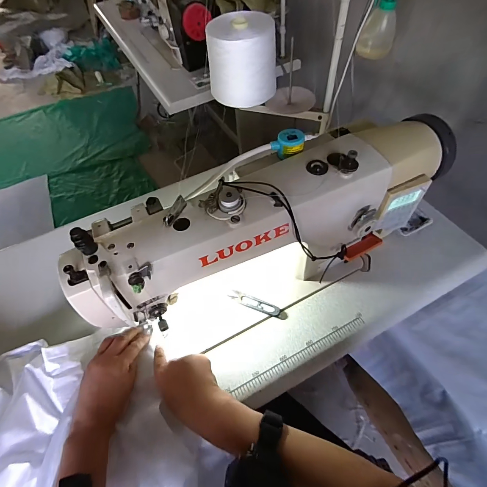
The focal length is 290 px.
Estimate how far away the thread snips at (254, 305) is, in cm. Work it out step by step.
Endpoints: (229, 293), (280, 313)
Physical size: about 10.0 cm
Size in the image = sqrt((280 - 229)^2 + (313 - 293)^2) = 55 px
Distance = focal length * physical size / size in the image = 290 * 10.0 / 55 = 52.7 cm
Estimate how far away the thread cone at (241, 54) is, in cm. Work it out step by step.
Endpoints: (241, 11), (241, 108)
Physical size: about 23.3 cm
Size in the image = 108 - 11 = 97 px
Distance = focal length * physical size / size in the image = 290 * 23.3 / 97 = 69.7 cm
